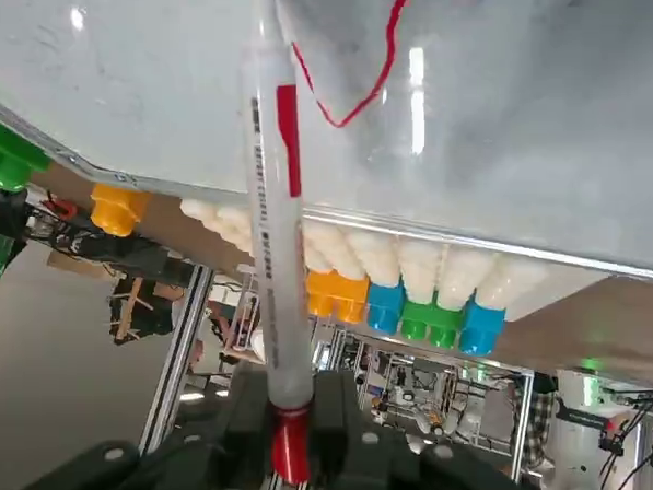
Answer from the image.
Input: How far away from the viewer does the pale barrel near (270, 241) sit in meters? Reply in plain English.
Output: It's roughly 0.104 m from the lens.
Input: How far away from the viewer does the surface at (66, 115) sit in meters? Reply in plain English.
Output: It's roughly 0.220 m from the lens.
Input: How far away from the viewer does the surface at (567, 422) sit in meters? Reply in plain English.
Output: It's roughly 1.166 m from the lens.
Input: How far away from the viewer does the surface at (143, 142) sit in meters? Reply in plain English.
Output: It's roughly 0.229 m from the lens.
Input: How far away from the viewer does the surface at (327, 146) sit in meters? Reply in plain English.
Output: It's roughly 0.181 m from the lens.
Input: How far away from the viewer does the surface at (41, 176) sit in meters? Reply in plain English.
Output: It's roughly 0.501 m from the lens.
